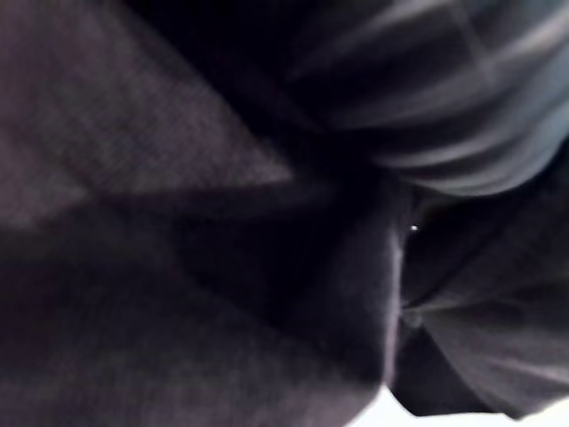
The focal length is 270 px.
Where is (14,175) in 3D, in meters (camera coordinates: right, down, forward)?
(-0.049, -0.008, 0.048)

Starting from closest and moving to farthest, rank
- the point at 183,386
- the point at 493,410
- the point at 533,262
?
the point at 183,386 < the point at 533,262 < the point at 493,410

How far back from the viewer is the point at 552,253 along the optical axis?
0.219 ft

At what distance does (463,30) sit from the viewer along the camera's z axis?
41mm

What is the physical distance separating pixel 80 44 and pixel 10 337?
4.9 cm

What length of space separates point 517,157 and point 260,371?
68 mm

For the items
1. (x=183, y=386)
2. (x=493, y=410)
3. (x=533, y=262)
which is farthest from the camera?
(x=493, y=410)

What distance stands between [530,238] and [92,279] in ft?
0.327

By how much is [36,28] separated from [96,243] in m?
0.037

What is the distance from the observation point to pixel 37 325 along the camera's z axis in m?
0.044

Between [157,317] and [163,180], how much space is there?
0.027 m

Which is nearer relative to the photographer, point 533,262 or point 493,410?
point 533,262

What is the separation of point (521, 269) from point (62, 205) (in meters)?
0.107

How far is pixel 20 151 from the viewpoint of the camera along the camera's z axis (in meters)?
0.047

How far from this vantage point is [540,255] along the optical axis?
0.221 feet

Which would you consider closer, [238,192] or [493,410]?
[238,192]

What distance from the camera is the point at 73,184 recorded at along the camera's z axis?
51 mm

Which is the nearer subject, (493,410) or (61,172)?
(61,172)

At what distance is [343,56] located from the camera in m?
0.046

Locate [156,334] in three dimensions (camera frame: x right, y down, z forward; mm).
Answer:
(-24, 20, 49)

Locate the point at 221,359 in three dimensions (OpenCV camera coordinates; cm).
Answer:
(-1.3, 2.5, 5.0)

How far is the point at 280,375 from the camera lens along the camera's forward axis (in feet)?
0.172

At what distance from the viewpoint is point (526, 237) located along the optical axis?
0.223 ft
